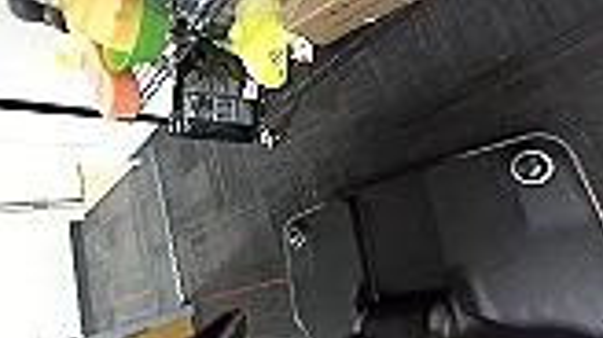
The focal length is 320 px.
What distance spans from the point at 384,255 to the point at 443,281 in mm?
132

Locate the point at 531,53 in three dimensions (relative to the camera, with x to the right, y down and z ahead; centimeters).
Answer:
(52.5, -26.5, 74.0)

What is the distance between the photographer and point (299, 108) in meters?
1.200

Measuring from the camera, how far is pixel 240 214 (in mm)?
1436

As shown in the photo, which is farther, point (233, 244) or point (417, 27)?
point (233, 244)

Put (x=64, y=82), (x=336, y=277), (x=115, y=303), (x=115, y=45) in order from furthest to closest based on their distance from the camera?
(x=115, y=303) → (x=64, y=82) → (x=336, y=277) → (x=115, y=45)

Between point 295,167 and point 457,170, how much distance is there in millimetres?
701

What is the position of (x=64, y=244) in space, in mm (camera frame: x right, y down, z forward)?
(-2111, 672, 2802)

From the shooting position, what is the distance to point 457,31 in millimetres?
844

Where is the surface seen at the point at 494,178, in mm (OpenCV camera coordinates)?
(326, 16, 545)

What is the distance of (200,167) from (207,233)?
34.1 cm

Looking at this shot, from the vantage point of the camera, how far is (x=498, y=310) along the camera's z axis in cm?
51.8

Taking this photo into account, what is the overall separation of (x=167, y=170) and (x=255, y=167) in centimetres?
79.7

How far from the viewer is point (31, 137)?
4.847 ft

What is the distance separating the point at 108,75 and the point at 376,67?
730mm

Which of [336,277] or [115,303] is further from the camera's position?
[115,303]

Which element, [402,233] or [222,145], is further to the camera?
[222,145]

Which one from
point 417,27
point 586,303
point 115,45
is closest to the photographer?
point 586,303

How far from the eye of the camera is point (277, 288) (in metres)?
1.289

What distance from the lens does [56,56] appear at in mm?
818

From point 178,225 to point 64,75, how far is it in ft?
3.102

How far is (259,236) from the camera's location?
1.358 metres

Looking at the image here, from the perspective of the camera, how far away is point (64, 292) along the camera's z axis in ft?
8.758
